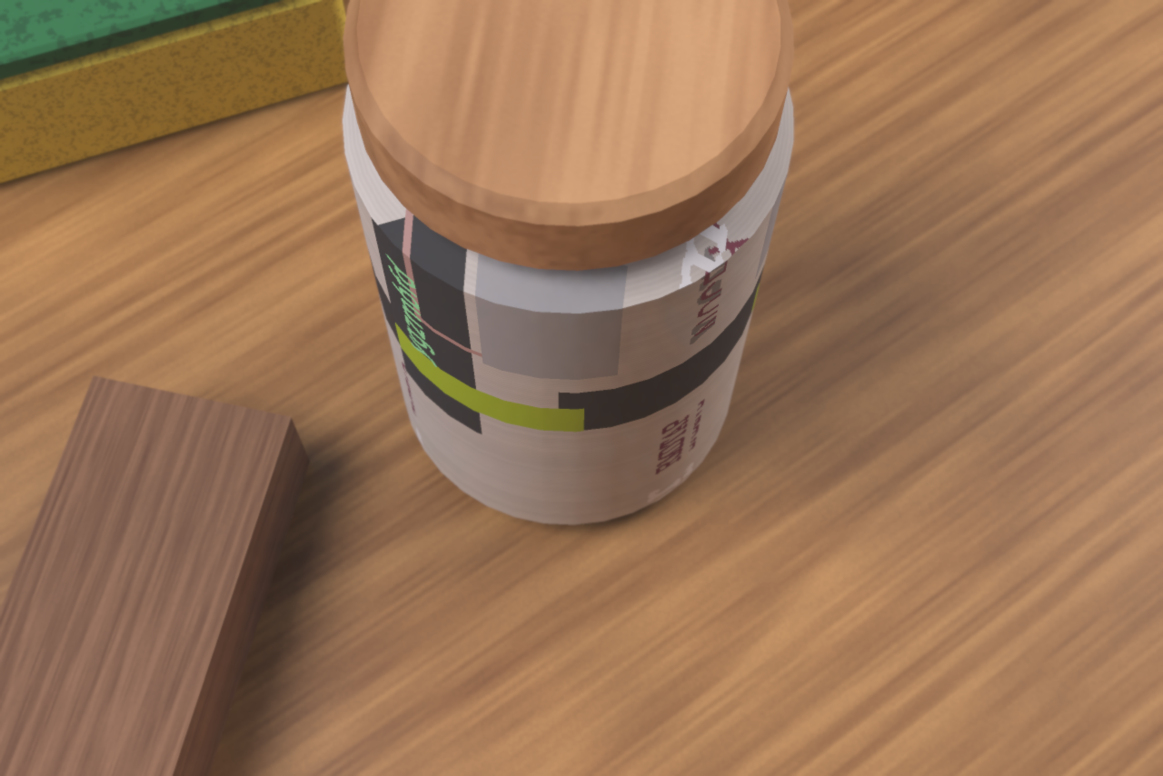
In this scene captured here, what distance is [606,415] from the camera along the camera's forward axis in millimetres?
225

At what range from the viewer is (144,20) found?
278mm

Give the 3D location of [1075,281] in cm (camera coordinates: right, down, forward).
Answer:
(10.1, -2.2, 29.8)

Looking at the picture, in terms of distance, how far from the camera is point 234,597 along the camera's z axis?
24.8 centimetres

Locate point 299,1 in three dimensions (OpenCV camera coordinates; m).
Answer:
(-0.056, -0.077, 0.289)

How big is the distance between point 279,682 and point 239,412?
4.9 cm

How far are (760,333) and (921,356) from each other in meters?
0.032

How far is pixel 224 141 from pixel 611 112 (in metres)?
0.152

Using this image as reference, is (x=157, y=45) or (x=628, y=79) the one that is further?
(x=157, y=45)

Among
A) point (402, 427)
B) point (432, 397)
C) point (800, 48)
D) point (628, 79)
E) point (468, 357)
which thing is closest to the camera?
point (628, 79)

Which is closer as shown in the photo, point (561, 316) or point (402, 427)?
point (561, 316)

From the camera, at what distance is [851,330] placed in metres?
0.293

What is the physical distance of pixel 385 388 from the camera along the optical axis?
11.28 inches

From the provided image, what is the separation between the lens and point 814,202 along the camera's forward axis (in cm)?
30.6

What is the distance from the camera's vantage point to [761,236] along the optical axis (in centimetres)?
20.5

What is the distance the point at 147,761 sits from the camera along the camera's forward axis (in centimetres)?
23.5

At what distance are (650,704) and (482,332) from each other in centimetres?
9.0

